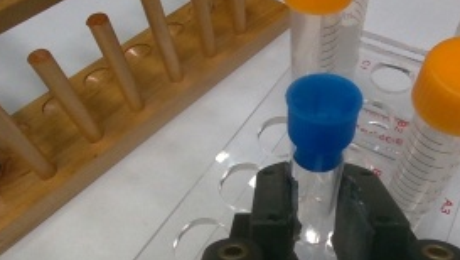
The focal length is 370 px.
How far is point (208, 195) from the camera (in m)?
0.111
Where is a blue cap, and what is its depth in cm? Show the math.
Location: (324, 97)
Endpoints: (324, 73), (324, 171)
Apparent size = 171 - 73 = 98 px
Real size: about 1.9 cm
Distance from the camera = focal length * real size / apparent size = 370 * 1.9 / 98 = 7.2 cm
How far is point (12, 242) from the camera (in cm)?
18.7
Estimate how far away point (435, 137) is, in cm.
8.5
